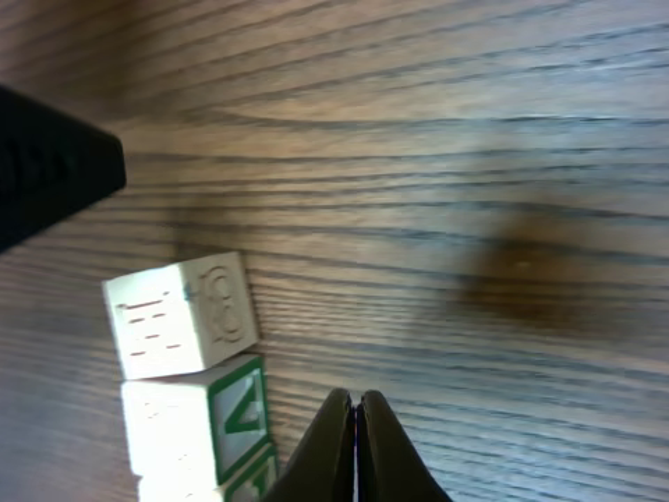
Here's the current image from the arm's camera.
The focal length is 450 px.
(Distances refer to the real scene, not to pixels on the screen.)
how far apart the spot at pixel (247, 201) and the spot at pixel (215, 413) 6.5 centimeters.
Determine the distance from the spot at pixel (637, 398) to the spot at pixel (577, 179). 5.7 centimeters.
How long would a straight line from the spot at pixel (219, 275) to the spot at pixel (342, 66) be? 7.2 centimeters.
For this image, determine the depth of the spot at pixel (219, 275). 13.9 centimeters.
How far from the camera would you say the spot at pixel (247, 201) is? 14.7 centimeters.
How far off is the spot at pixel (459, 149) from whoever took this picture? 12.0 centimeters.
